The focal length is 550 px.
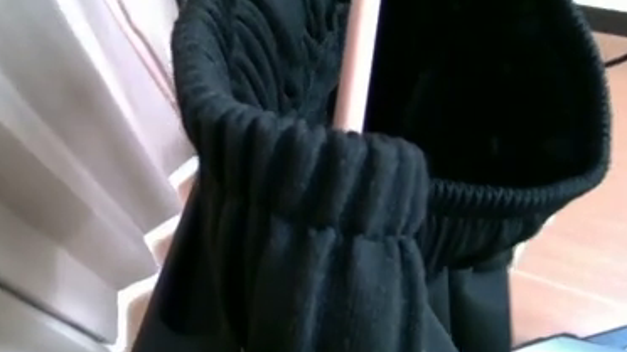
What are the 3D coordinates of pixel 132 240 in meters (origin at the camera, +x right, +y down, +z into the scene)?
(-0.466, 0.164, 1.353)

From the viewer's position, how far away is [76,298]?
3.927ft

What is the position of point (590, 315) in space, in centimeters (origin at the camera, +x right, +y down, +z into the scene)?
(63.7, 32.9, 137.8)

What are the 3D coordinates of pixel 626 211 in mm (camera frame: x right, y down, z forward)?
(770, 91, 1498)

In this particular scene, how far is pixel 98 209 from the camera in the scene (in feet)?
3.767

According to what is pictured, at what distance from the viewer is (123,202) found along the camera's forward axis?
1.341 metres

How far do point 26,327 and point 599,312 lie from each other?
1.289 metres

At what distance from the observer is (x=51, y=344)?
1133 millimetres

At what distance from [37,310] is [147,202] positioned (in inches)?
17.13

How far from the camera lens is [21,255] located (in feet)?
3.225

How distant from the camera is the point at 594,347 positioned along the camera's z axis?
109.2 cm

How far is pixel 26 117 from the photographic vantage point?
0.899m

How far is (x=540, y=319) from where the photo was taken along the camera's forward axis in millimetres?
1379

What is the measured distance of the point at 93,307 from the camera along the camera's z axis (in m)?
1.285

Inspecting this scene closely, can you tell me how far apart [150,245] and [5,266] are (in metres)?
0.572

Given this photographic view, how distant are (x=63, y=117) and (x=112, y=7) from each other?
233mm

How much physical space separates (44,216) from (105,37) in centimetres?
37.6

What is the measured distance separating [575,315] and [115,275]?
3.688 ft
